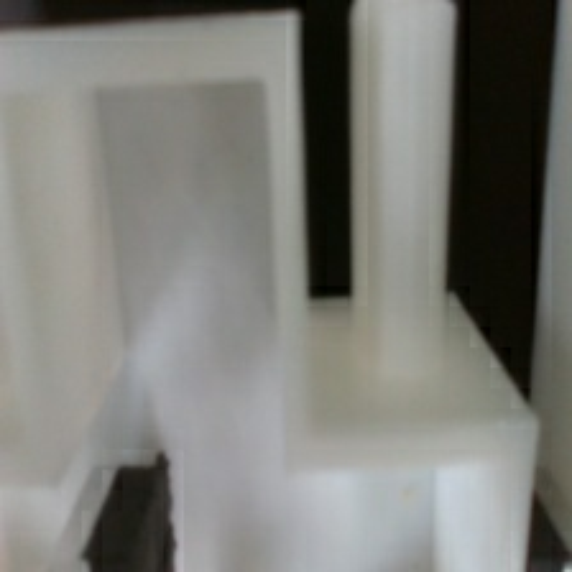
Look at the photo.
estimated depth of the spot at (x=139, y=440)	0.087 m
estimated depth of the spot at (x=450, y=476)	0.080 m
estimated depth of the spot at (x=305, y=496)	0.089 m
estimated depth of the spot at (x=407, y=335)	0.066 m
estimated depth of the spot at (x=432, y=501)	0.089 m
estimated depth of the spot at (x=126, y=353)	0.083 m
